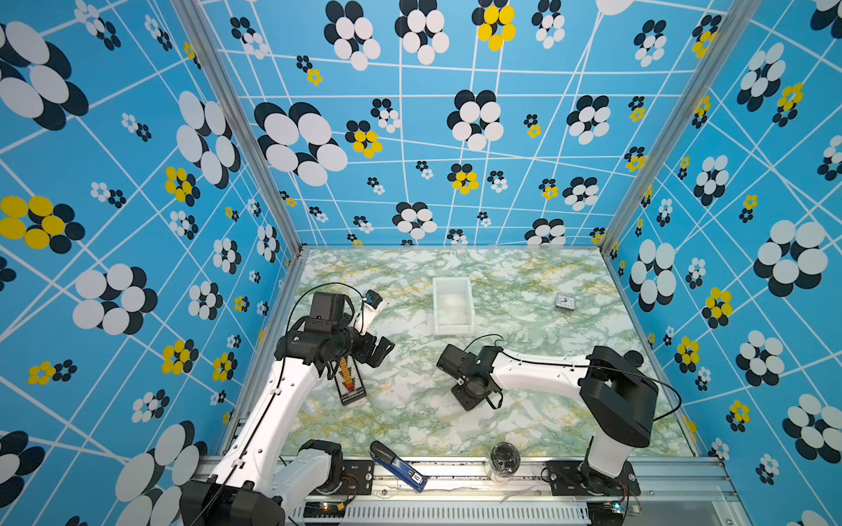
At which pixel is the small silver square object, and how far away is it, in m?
(565, 301), 1.042 m
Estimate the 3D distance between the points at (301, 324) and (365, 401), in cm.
36.9
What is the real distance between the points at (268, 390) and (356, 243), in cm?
84.7
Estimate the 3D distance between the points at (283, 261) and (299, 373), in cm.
80.7
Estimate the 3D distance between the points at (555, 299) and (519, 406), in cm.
39.6
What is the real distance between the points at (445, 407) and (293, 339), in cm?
48.0
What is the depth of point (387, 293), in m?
1.10
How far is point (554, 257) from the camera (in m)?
1.19
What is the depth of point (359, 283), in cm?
112.5
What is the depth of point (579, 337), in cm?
98.4
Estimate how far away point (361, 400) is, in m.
0.87
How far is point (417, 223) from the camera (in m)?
1.19
